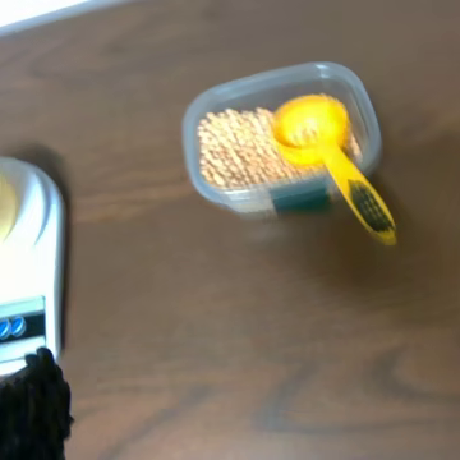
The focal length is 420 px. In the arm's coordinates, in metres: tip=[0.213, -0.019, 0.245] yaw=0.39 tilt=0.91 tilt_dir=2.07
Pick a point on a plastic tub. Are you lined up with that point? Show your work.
Plastic tub: at (265, 90)
Spot straight below the gripper: (303, 422)
Offset right in the image ≈ -0.019 m
Offset up in the image ≈ 0.270 m
Image right, in the arm's axes = (cos(yaw), sin(yaw)) = (cos(0.39), sin(0.39)) = (0.925, 0.380)
Image up, in the arm's axes = (-sin(yaw), cos(yaw)) = (-0.380, 0.925)
Move = offset right * image right + offset up * image up = -0.019 * (0.925, 0.380) + 0.270 * (-0.380, 0.925) = (-0.120, 0.243) m
Target = tip + move = (0.213, -0.019) + (-0.120, 0.243) = (0.093, 0.224) m
Distance to move = sqrt((-0.120)^2 + 0.243^2) = 0.271 m
Lined up (within 0.02 m)? 0.271 >= 0.02, so no
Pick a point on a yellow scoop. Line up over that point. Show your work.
Yellow scoop: at (309, 127)
Spot straight below the gripper: (303, 422)
Offset right in the image ≈ 0.019 m
Offset up in the image ≈ 0.235 m
Image right, in the arm's axes = (cos(yaw), sin(yaw)) = (cos(0.39), sin(0.39)) = (0.925, 0.380)
Image up, in the arm's axes = (-sin(yaw), cos(yaw)) = (-0.380, 0.925)
Move = offset right * image right + offset up * image up = 0.019 * (0.925, 0.380) + 0.235 * (-0.380, 0.925) = (-0.072, 0.225) m
Target = tip + move = (0.213, -0.019) + (-0.072, 0.225) = (0.141, 0.206) m
Distance to move = sqrt((-0.072)^2 + 0.225^2) = 0.236 m
Lined up already (within 0.02 m)? 0.236 >= 0.02, so no
